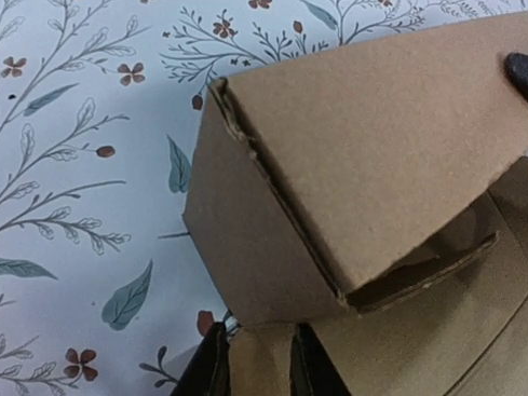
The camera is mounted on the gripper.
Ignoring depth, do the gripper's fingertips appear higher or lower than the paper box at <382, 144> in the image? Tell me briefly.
In the image, the gripper's fingertips appear lower than the paper box at <382, 144>.
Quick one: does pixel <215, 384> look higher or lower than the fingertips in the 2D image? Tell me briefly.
In the 2D image, pixel <215, 384> appears lower than the fingertips.
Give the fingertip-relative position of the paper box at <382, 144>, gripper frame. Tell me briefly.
Estimate: 2.5 cm to the right, 5.6 cm up and 0.6 cm forward.
